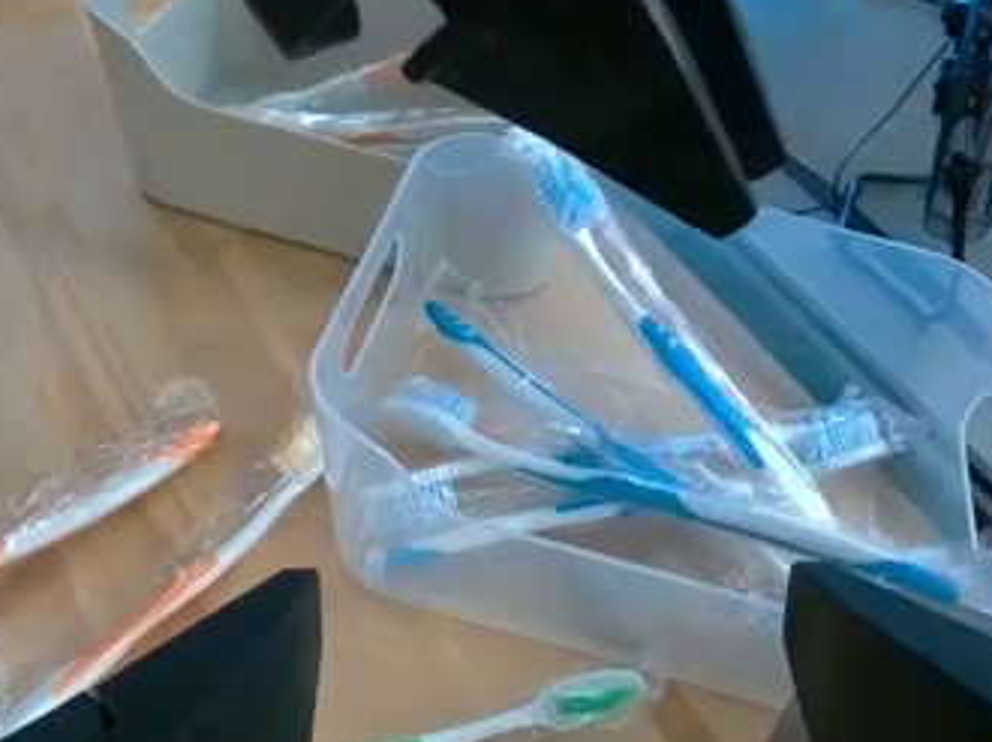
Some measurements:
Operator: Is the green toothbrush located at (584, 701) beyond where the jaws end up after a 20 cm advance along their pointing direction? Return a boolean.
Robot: false
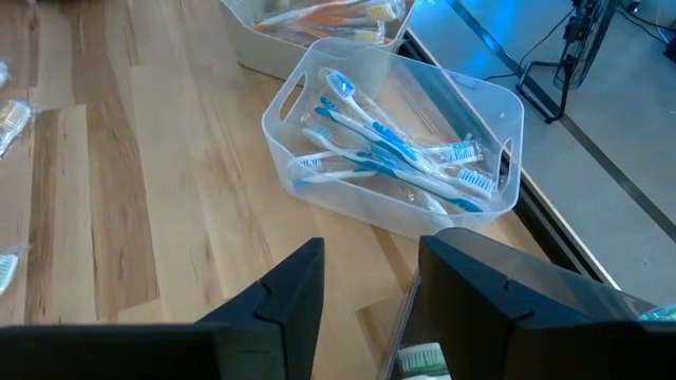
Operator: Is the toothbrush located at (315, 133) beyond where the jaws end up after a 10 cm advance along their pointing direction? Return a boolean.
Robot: true
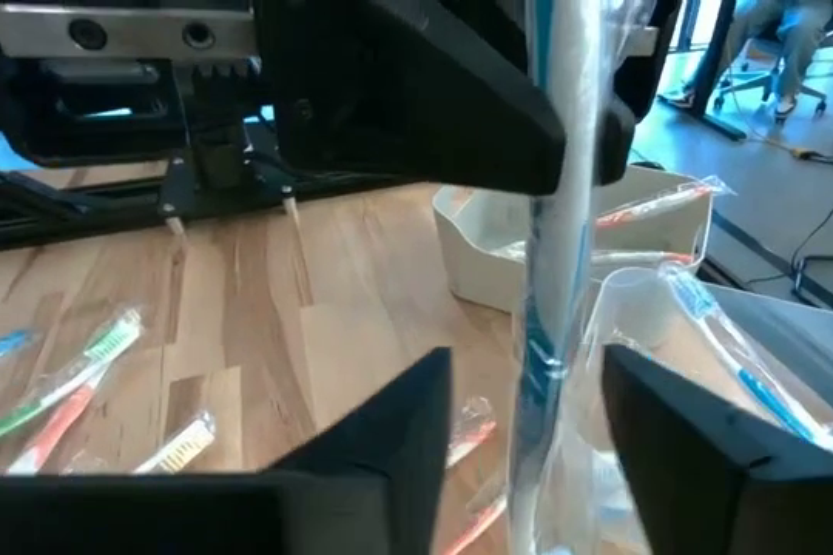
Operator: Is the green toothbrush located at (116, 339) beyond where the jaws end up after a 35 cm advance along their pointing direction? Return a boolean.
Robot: false
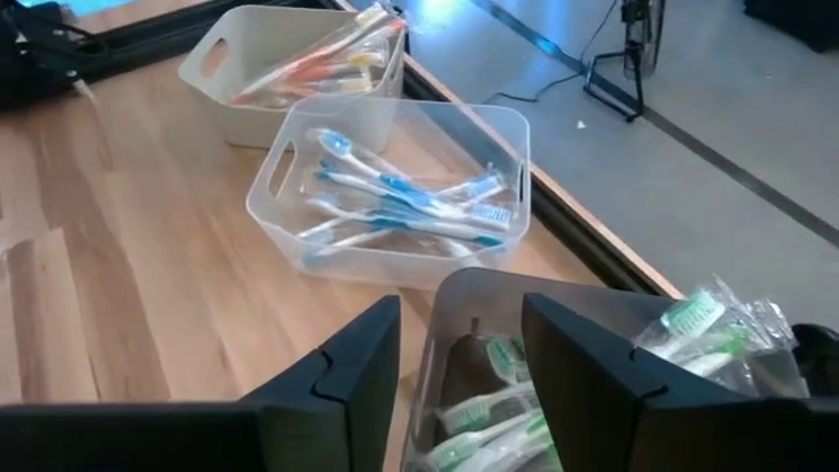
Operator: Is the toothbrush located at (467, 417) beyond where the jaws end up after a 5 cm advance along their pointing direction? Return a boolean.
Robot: true
